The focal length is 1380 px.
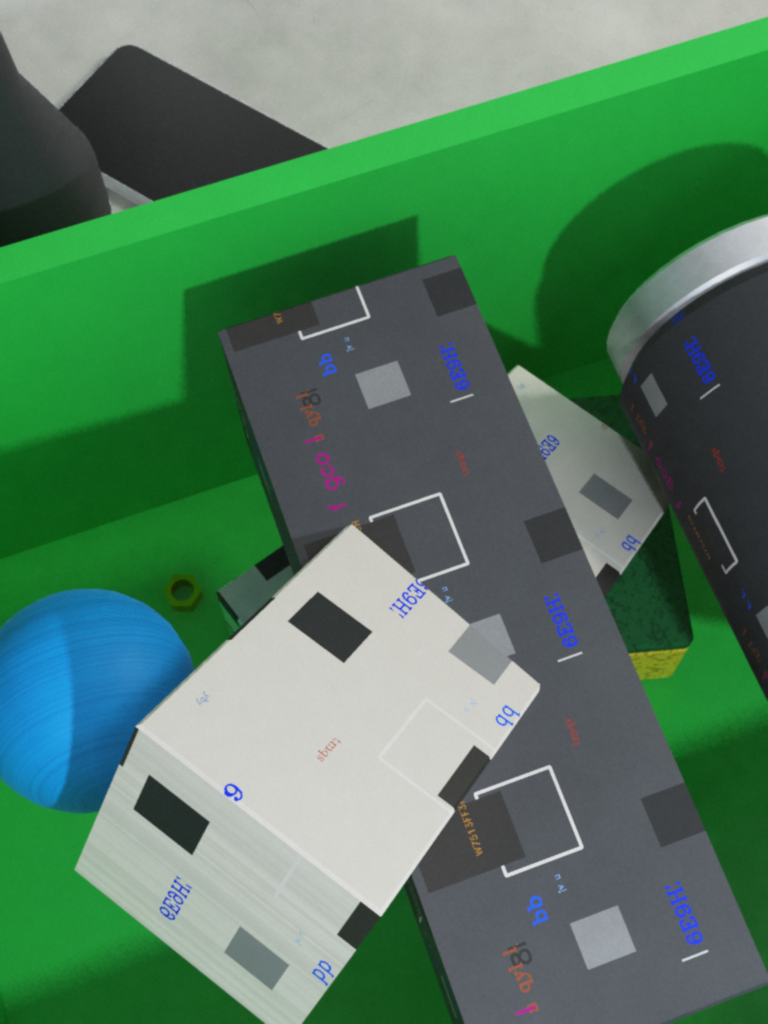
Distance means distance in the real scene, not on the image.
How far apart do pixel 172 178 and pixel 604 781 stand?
0.37 m

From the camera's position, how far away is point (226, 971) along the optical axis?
328mm

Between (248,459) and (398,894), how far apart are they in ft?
0.57

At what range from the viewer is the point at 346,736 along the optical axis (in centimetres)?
31.8

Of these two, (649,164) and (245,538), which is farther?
(245,538)

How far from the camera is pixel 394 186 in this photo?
1.362 feet

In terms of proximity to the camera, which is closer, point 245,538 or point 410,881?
point 410,881

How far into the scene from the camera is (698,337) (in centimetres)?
38.5

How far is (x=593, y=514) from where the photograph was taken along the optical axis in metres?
0.41

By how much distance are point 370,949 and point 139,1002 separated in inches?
3.16

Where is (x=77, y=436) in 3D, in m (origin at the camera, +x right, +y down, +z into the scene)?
(-0.106, -0.026, 0.477)

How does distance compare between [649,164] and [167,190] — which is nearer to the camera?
[649,164]

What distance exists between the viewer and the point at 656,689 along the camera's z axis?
512mm

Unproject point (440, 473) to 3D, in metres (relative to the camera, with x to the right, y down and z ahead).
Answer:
(0.015, -0.010, 0.374)

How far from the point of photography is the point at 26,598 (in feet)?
1.74

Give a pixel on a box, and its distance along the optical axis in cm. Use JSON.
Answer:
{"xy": [334, 743], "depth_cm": 31.6}

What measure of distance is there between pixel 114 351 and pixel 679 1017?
0.843 feet

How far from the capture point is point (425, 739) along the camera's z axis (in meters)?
0.33
